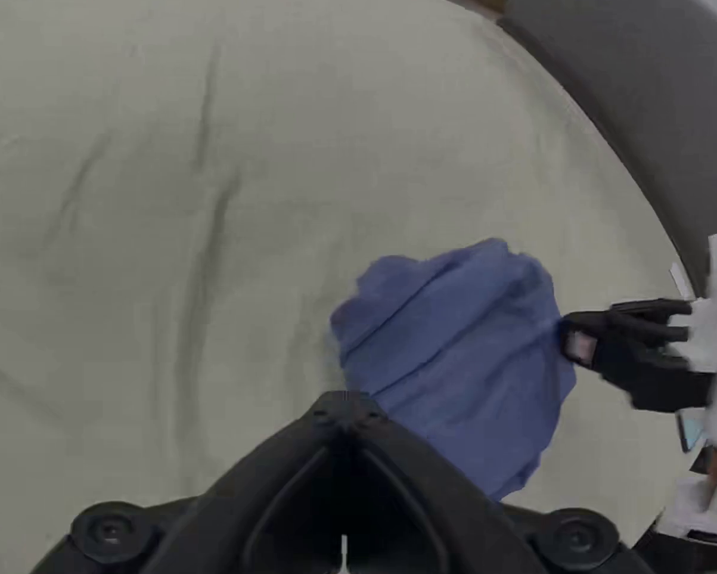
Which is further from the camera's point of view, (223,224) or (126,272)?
(223,224)

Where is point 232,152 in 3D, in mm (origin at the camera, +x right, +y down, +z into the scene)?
(-123, -129, 297)

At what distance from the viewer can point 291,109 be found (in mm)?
351

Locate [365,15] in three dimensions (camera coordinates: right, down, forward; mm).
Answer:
(19, -581, 573)

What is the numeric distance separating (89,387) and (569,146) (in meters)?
0.796

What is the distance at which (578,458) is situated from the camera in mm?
270

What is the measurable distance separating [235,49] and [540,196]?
49.1 cm

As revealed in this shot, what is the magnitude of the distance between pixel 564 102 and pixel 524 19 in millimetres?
487

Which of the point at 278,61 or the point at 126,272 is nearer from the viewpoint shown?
the point at 126,272

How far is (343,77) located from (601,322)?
17.07 inches

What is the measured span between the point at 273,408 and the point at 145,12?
662 mm

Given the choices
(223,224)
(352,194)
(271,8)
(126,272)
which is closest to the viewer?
(126,272)

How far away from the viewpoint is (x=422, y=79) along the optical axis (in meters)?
0.484

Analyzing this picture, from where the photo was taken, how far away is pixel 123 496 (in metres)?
0.158

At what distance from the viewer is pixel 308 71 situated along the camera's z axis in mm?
400

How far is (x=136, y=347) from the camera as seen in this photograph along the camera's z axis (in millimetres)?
201

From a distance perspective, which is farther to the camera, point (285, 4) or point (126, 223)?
point (285, 4)

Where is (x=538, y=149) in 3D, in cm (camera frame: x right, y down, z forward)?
(31.4, -23.0, 50.0)

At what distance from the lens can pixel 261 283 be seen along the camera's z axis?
25.2cm

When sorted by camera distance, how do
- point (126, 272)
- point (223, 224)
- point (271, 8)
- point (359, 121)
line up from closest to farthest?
point (126, 272) → point (223, 224) → point (359, 121) → point (271, 8)

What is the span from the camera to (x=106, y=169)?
9.65 inches

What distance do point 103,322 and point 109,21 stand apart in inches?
21.54

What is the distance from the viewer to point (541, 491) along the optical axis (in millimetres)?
244
